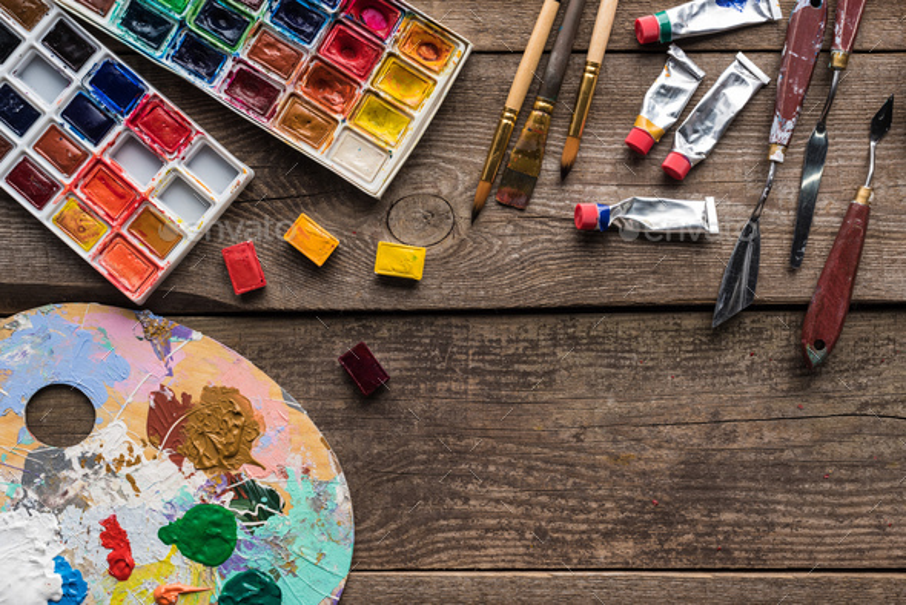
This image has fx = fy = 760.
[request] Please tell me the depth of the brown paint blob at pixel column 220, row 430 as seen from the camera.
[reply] 0.415 m.
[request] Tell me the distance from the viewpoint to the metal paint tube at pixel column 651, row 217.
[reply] 0.415 m.
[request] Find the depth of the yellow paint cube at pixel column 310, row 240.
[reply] 0.418 m.
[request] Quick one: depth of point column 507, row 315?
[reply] 0.425 m.
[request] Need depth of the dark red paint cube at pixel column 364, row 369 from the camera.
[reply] 0.416 m.
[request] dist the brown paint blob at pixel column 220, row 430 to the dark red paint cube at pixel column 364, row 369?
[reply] 0.086 m.
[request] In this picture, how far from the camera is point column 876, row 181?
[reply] 0.421 m.
